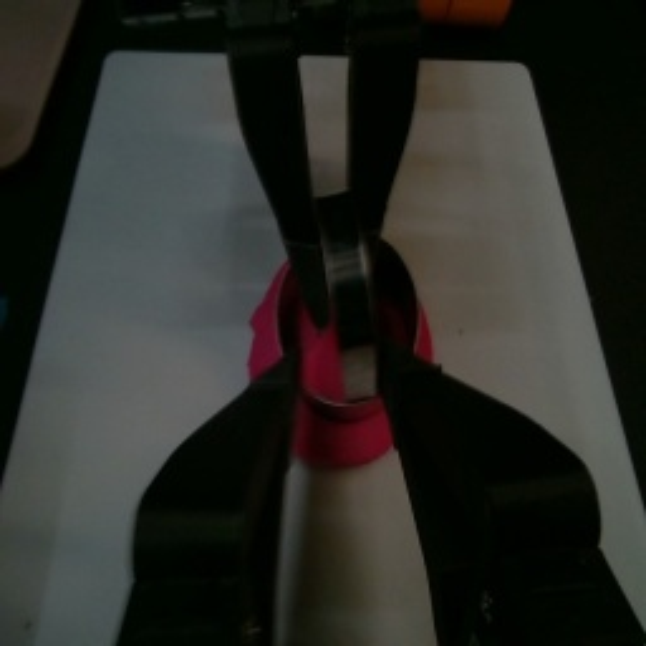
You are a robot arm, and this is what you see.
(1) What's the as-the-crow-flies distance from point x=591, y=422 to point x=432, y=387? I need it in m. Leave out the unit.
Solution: 0.13
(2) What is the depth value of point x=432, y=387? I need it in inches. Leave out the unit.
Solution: 5
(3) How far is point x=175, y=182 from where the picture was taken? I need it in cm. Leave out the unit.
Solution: 22
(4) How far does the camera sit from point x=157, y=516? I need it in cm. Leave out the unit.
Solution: 7
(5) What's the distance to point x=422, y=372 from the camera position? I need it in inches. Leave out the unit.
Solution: 5
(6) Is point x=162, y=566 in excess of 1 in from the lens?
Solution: Yes
